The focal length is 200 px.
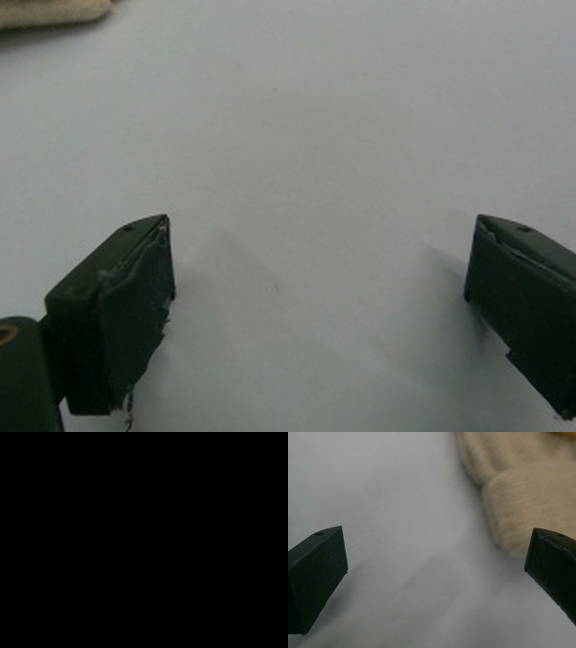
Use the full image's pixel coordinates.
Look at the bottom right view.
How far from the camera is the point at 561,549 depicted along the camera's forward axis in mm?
68

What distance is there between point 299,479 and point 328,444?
0.130 feet

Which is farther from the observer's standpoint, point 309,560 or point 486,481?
point 486,481

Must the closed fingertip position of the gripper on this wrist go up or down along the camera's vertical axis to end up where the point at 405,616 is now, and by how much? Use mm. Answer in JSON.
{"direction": "down", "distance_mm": 40}

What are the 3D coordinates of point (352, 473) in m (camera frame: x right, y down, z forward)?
(-0.060, -0.050, 0.144)

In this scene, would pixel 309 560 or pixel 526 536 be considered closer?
pixel 309 560

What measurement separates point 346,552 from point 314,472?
0.226 feet

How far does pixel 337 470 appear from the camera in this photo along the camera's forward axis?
0.469 feet

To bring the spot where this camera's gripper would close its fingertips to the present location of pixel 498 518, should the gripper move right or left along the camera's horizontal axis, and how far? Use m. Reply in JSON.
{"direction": "right", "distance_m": 0.039}

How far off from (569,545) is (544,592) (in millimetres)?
80

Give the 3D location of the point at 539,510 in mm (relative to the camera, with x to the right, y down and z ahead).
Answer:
(65, -18, 121)

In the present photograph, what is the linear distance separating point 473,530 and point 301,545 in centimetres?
10.8

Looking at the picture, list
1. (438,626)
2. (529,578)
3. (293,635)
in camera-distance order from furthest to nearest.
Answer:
(529,578) → (438,626) → (293,635)

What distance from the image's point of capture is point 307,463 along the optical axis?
140 millimetres

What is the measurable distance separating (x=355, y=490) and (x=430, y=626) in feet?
0.341

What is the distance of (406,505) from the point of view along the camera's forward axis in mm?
141

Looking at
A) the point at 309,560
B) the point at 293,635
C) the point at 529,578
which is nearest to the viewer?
the point at 309,560

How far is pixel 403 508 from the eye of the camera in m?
0.140

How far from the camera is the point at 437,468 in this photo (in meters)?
0.164

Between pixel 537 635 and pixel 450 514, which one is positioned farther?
pixel 450 514

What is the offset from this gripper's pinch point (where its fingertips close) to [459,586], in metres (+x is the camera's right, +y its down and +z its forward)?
(0.012, 0.027, 0.011)

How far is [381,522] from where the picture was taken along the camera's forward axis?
131mm

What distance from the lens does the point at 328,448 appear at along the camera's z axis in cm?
15.0

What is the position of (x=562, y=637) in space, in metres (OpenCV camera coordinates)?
(0.079, 0.059, 0.121)

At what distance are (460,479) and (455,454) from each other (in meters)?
0.028

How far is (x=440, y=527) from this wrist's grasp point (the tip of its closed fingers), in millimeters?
30

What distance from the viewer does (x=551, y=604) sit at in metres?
0.130
